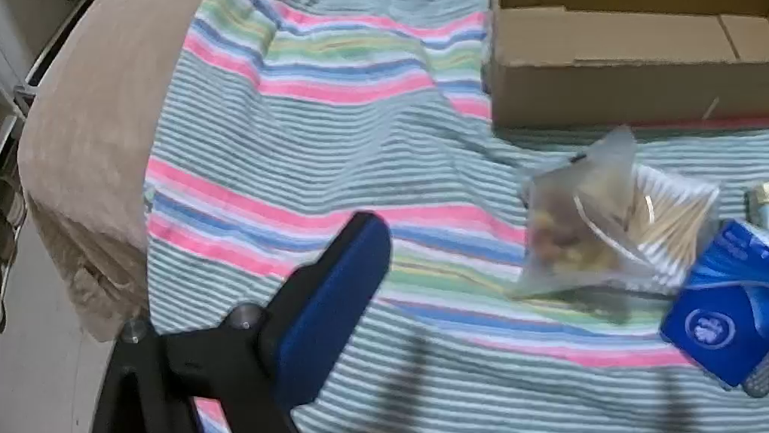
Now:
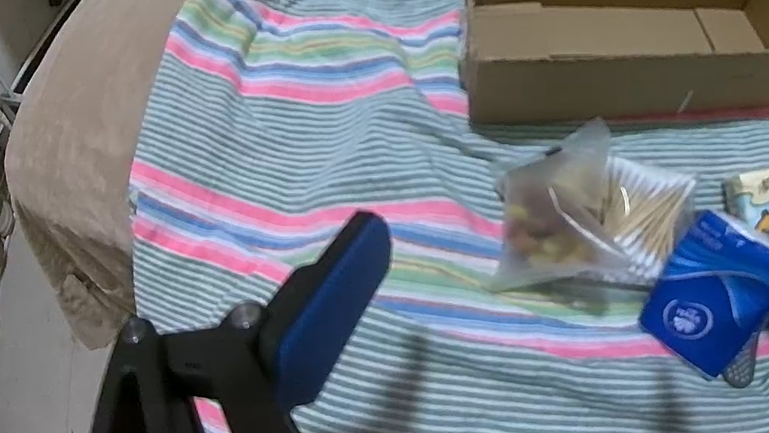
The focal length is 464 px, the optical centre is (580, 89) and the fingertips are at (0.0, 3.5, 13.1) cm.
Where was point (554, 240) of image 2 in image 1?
[579, 248]
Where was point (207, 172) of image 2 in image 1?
[224, 171]
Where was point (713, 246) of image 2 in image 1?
[738, 256]
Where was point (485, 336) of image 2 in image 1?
[507, 344]
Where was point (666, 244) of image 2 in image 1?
[689, 252]
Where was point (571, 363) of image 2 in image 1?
[593, 372]
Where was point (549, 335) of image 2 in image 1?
[572, 343]
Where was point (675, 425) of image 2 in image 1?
out of view
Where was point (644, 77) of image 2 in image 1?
[671, 84]
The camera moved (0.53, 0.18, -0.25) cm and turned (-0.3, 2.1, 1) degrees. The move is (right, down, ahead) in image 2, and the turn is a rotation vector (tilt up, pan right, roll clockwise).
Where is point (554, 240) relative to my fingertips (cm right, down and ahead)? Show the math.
Same point in image 1: (579, 248)
Lens distortion: too large to triangulate
Estimated depth ~ 22.0 cm
Right of the camera ~ -1.3 cm
Down from the camera ~ 7.5 cm
Offset = (right, down, depth) - fingertips = (-1.3, 7.5, 22.0) - (0.0, 3.5, 13.1) = (-1.3, 4.0, 8.9) cm
Between the fingers? no
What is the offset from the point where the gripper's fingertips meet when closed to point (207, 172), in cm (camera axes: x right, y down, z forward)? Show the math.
Same point in image 1: (224, 171)
Lens distortion: too large to triangulate
Estimated depth ~ 22.6 cm
Right of the camera ~ -24.3 cm
Down from the camera ~ 5.4 cm
Offset = (right, down, depth) - fingertips = (-24.3, 5.4, 22.6) - (0.0, 3.5, 13.1) = (-24.3, 1.9, 9.5) cm
Between the fingers? no
